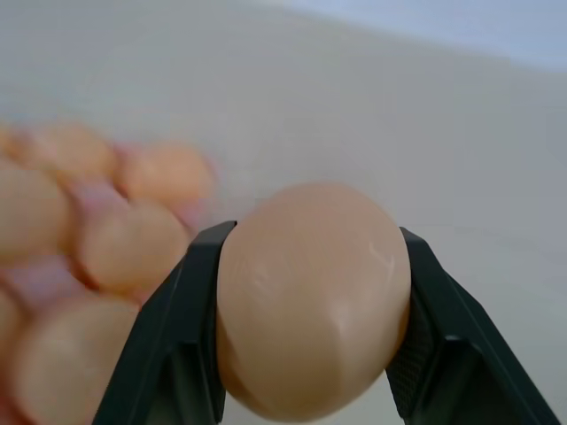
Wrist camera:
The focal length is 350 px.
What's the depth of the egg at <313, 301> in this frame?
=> 5.8 centimeters
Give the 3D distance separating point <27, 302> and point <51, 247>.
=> 2.2 centimeters
